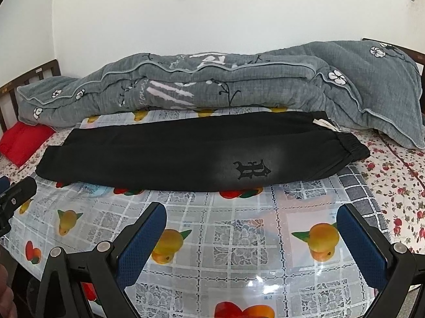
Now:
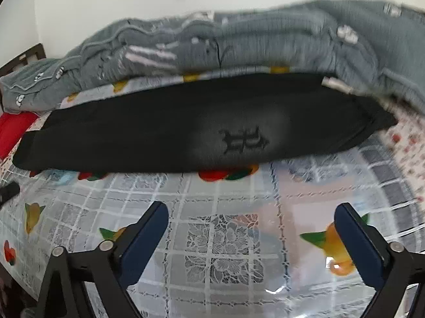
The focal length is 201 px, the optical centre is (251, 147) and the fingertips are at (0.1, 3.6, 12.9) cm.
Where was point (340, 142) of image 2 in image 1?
[322, 171]
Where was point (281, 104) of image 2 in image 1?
[280, 142]
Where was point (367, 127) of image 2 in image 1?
[344, 159]
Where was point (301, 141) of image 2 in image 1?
[294, 170]
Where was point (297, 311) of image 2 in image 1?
[291, 286]
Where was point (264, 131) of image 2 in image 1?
[267, 163]
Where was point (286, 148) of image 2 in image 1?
[282, 175]
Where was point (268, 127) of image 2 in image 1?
[270, 160]
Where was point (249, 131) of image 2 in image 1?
[255, 163]
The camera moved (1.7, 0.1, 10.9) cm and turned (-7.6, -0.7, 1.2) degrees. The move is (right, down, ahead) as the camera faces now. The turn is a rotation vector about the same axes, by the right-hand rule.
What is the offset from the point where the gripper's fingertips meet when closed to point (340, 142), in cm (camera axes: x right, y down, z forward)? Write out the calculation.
Same point in image 1: (322, 171)
Lens distortion: too large to triangulate
Depth ≈ 27.2 cm
Right of the camera ≈ 12.9 cm
Down from the camera ≈ -0.7 cm
From the fingertips = (right, down, depth) − fingertips = (12.9, -0.7, 27.2) − (0.1, 3.6, 12.9) = (12.8, -4.3, 14.3) cm
If I closed now, would that point be between the fingertips? no
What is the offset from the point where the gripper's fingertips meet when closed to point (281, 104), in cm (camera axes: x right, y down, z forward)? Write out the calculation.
Same point in image 1: (280, 142)
Lens distortion: too large to triangulate
Depth ≈ 32.6 cm
Right of the camera ≈ 5.0 cm
Down from the camera ≈ -7.1 cm
From the fingertips = (right, down, depth) − fingertips = (5.0, -7.1, 32.6) − (0.1, 3.6, 12.9) = (4.9, -10.7, 19.7) cm
If I closed now, would that point be between the fingertips? no
